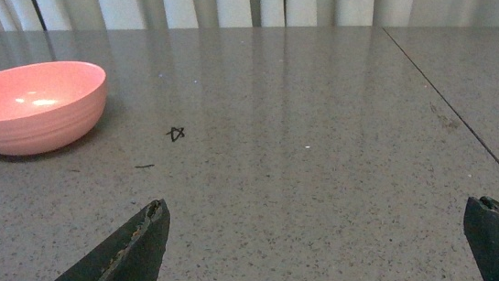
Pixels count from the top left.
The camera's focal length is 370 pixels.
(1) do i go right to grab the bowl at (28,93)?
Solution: no
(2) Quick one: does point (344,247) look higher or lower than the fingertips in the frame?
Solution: lower
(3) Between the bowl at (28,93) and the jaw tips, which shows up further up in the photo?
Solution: the bowl at (28,93)
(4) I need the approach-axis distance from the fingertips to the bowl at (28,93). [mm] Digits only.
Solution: 285
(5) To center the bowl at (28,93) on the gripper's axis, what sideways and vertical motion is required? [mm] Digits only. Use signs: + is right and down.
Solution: [-281, 100]
